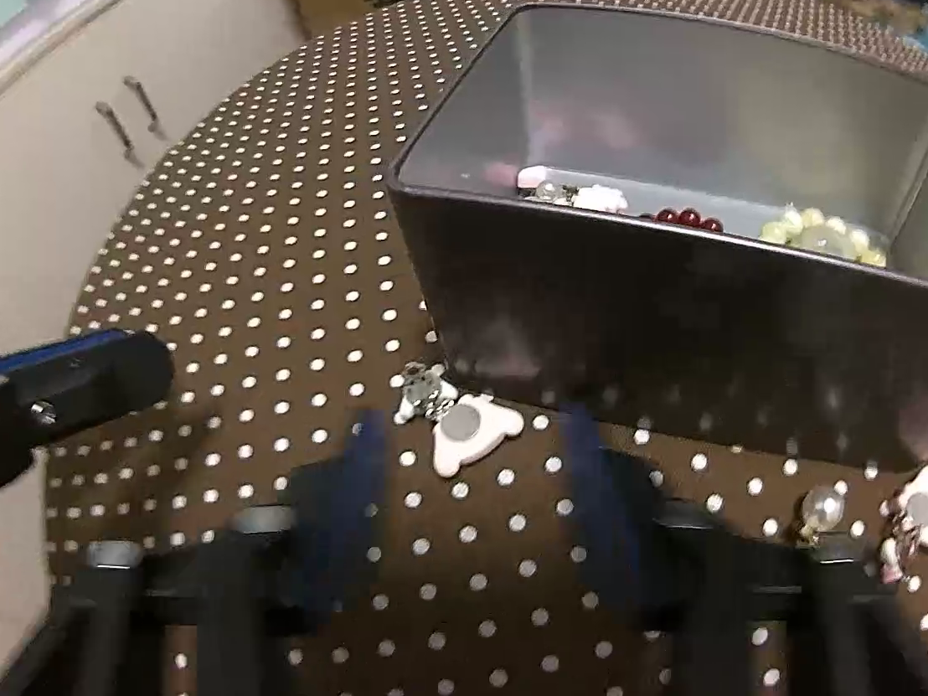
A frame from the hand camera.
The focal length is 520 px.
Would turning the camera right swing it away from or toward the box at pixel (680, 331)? toward
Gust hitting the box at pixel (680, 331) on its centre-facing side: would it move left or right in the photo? right
